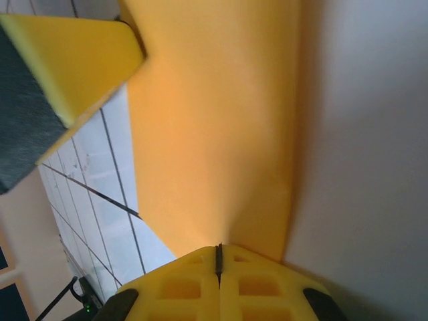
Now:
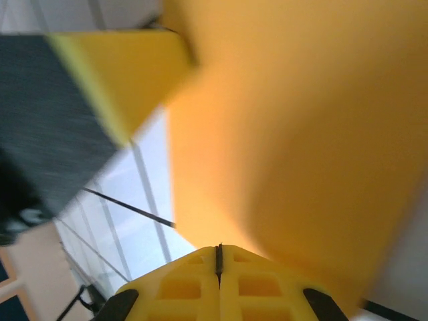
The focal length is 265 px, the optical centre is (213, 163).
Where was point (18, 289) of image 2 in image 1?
[16, 278]
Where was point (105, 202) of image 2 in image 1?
[91, 195]
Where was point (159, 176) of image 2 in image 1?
[129, 169]
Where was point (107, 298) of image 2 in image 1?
[97, 291]
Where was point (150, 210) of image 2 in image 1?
[123, 203]
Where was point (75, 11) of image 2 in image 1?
[61, 10]
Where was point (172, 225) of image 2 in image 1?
[140, 217]
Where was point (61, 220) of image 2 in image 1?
[59, 213]
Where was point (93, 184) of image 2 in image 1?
[82, 177]
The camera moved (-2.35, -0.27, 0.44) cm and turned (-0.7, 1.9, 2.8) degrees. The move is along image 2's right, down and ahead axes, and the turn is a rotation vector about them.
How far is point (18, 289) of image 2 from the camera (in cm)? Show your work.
In image 1: (16, 278)
Lens distortion: small
Without the rotation = (16, 278) rotated by (0.7, -1.9, -2.8) degrees = (9, 287)
Parallax in x = 9 - 18 = -9 px, too small to triangulate
Estimated depth ≈ 57.3 cm
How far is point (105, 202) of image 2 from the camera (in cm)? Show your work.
In image 1: (91, 195)
Lens distortion: small
Without the rotation = (91, 195) rotated by (0.7, -1.9, -2.8) degrees = (82, 198)
Parallax in x = 82 - 105 = -23 px
Pixels from centre = 82 - 213 = -131 px
Depth = (focal length · move right - pixels from centre · move ahead) / parallax = (265 · (-2.35) - (-131) · 0.44) / (-23) = (-622.75 - (-57.64)) / (-23) = -565.11 / (-23) = 24.6 cm
